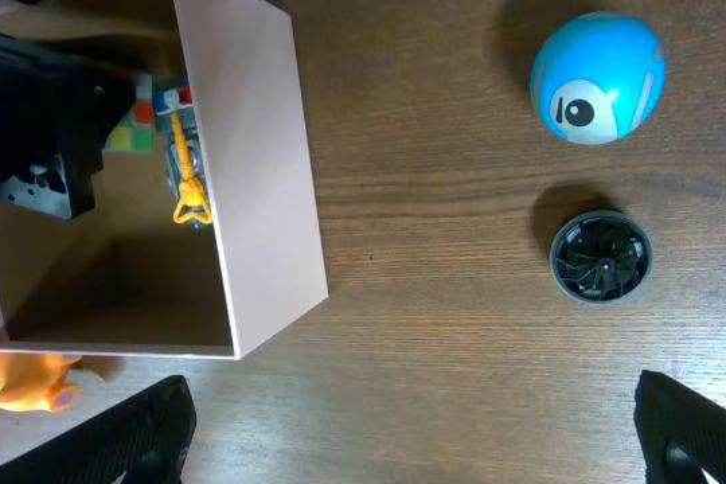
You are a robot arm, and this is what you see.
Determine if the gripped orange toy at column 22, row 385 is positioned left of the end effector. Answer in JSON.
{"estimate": true}
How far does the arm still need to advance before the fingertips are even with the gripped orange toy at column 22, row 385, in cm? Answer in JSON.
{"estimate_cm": 19}
